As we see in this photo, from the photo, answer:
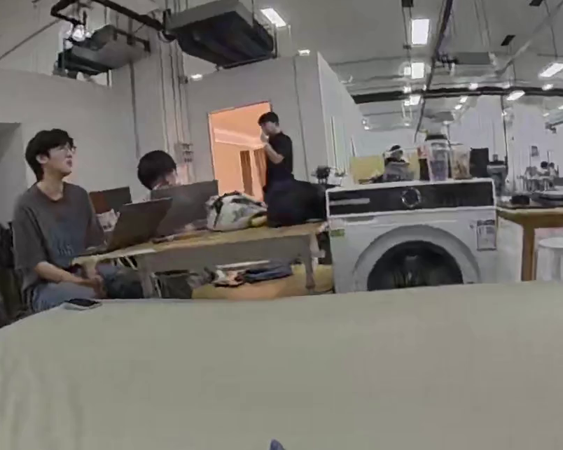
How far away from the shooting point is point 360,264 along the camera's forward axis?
138.4 cm

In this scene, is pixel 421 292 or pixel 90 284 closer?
pixel 421 292

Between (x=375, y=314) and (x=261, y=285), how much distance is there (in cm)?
110.4

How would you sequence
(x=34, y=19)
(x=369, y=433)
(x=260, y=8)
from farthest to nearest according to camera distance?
(x=260, y=8) → (x=34, y=19) → (x=369, y=433)

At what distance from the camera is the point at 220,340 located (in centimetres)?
83.3

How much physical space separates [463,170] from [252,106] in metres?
5.497

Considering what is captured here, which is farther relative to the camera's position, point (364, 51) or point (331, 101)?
point (364, 51)

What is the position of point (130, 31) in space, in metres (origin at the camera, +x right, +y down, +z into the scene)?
(-2.415, -3.114, 5.704)

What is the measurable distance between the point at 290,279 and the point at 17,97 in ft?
15.593

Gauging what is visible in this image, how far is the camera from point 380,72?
8.047m

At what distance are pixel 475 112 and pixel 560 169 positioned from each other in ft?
6.802

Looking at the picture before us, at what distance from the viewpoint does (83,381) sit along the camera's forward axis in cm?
67.5

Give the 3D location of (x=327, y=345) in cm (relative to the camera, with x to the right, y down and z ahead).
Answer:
(8.5, 22.6, 72.4)

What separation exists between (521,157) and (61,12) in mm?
8103

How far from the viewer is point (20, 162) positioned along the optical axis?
4.540 metres

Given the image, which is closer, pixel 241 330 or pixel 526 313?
pixel 526 313

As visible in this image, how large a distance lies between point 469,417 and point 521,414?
67mm

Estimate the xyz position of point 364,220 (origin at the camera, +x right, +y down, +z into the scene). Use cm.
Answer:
(28.4, -1.8, 135.6)

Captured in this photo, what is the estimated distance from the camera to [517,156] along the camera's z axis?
6911mm

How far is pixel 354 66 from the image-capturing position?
26.667ft

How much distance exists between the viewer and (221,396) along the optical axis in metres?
0.564

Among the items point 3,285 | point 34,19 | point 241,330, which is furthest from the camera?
point 34,19

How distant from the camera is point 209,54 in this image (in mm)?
5783
